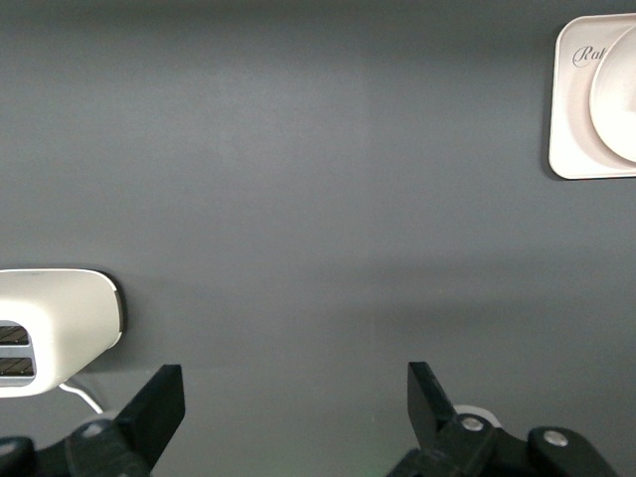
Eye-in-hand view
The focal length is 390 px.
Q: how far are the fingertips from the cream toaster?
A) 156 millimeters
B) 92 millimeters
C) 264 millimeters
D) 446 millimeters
D
